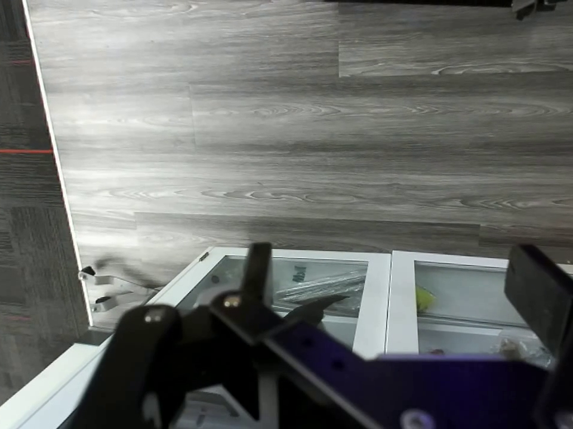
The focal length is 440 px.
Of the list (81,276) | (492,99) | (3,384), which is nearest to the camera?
(492,99)

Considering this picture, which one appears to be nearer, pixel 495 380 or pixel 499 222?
pixel 495 380

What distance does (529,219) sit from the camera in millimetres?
1340

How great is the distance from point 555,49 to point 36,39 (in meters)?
1.66

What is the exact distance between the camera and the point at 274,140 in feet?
4.82

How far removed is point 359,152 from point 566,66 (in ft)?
2.05

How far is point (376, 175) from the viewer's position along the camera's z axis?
1417mm

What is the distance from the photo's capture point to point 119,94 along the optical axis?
155.8 centimetres

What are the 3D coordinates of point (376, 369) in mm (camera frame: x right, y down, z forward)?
(17, 29, 82)

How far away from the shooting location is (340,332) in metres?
1.10

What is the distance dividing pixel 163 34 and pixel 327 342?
60.73 inches

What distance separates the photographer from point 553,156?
49.81 inches

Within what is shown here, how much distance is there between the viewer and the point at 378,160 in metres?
1.40

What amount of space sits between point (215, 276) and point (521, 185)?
0.98 m

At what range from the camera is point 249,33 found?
137.7 centimetres

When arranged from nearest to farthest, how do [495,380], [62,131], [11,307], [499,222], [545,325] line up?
[495,380]
[545,325]
[499,222]
[62,131]
[11,307]

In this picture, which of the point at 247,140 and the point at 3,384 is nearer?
the point at 247,140

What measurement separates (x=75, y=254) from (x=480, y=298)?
1.54 metres

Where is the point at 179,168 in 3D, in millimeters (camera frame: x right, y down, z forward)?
(-382, -164, 1591)

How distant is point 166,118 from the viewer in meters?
1.54

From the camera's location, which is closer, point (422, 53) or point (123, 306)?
point (422, 53)

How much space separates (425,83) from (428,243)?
0.52 meters

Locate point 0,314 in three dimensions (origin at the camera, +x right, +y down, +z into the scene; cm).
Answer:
(-128.7, 45.2, 204.6)
